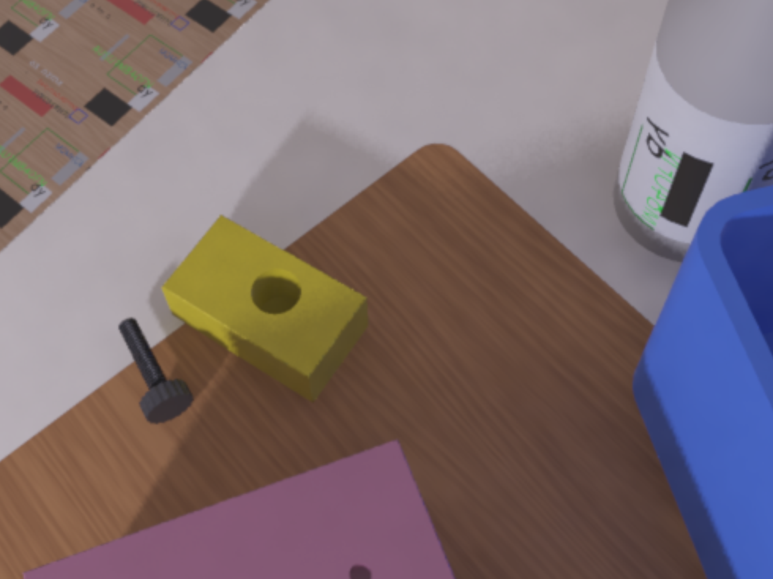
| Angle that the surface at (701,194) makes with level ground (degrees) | 90° |
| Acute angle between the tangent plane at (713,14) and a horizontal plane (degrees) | 63° |
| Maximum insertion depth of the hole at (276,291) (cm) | 2.3 centimeters |
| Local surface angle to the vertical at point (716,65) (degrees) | 27° |
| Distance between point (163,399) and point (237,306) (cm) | 4.4 centimeters |
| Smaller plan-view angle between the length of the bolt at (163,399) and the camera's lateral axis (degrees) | 60° |
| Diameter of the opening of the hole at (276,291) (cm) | 1.9 centimeters |
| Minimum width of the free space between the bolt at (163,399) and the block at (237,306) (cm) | 1.3 centimeters |
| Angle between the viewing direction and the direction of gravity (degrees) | 27° |
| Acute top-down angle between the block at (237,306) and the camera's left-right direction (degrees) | 33° |
